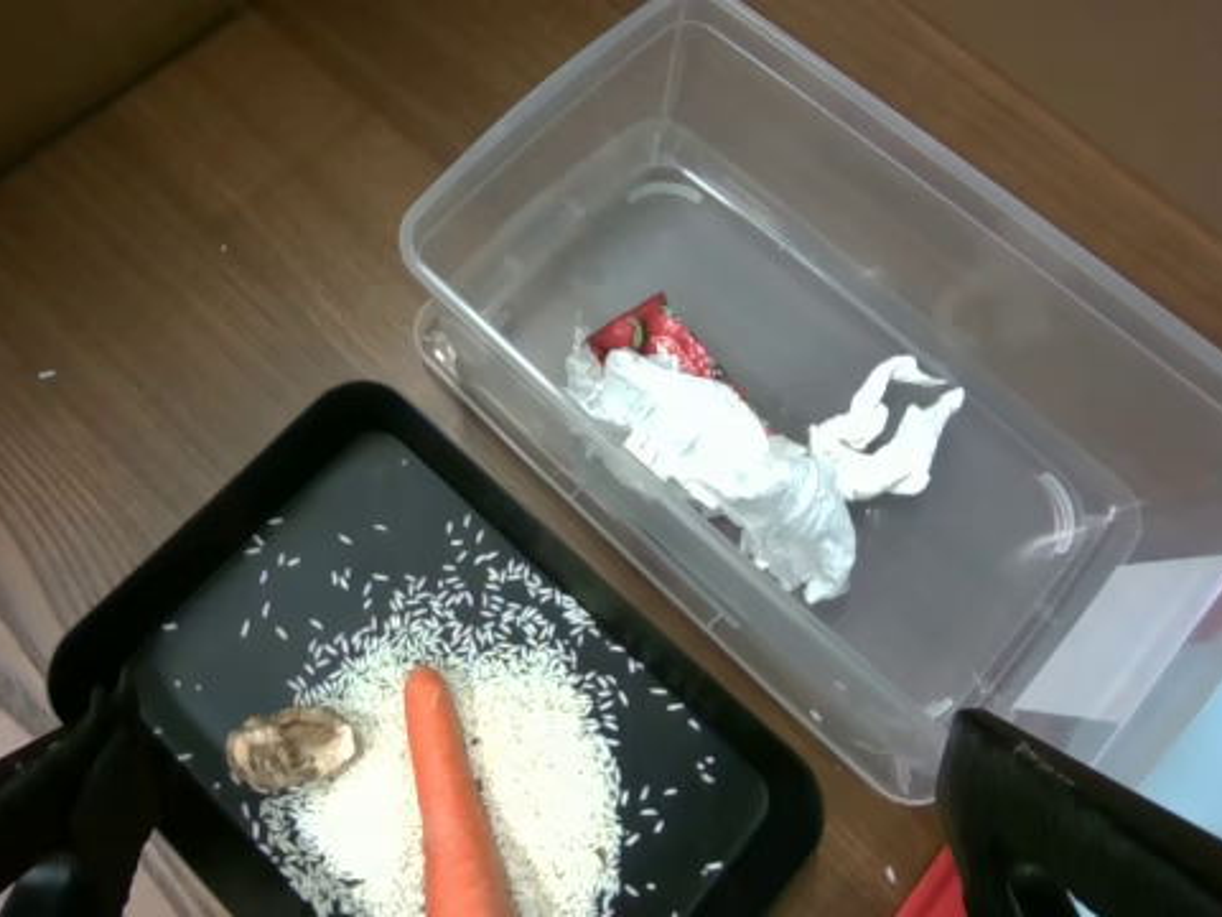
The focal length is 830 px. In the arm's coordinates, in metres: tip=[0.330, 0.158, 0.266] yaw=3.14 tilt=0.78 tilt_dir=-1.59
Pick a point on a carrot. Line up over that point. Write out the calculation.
Carrot: pixel (451, 857)
Spot straight below the gripper: (529, 738)
Offset right in the picture: about -0.029 m
Offset up in the picture: about -0.044 m
Picture right, in the arm's axes = (cos(yaw), sin(yaw)) = (cos(3.14), sin(3.14)) = (-1.000, 0.002)
Picture up, in the arm's axes = (-sin(yaw), cos(yaw)) = (-0.002, -1.000)
Move = offset right * picture right + offset up * picture up = -0.029 * (-1.000, 0.002) + (-0.044) * (-0.002, -1.000) = (0.029, 0.044) m
Target = tip + move = (0.330, 0.158) + (0.029, 0.044) = (0.359, 0.202) m
Distance to move = sqrt(0.029^2 + 0.044^2) = 0.053 m
Lined up already (within 0.02 m)? 0.053 >= 0.02, so no
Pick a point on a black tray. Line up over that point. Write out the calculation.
Black tray: pixel (360, 469)
Spot straight below the gripper: (529, 738)
Offset right in the picture: about -0.082 m
Offset up in the picture: about 0.120 m
Picture right, in the arm's axes = (cos(yaw), sin(yaw)) = (cos(3.14), sin(3.14)) = (-1.000, 0.002)
Picture up, in the arm's axes = (-sin(yaw), cos(yaw)) = (-0.002, -1.000)
Move = offset right * picture right + offset up * picture up = -0.082 * (-1.000, 0.002) + 0.120 * (-0.002, -1.000) = (0.082, -0.120) m
Target = tip + move = (0.330, 0.158) + (0.082, -0.120) = (0.412, 0.038) m
Distance to move = sqrt(0.082^2 + (-0.120)^2) = 0.145 m
Lined up already (within 0.02 m)? 0.145 >= 0.02, so no
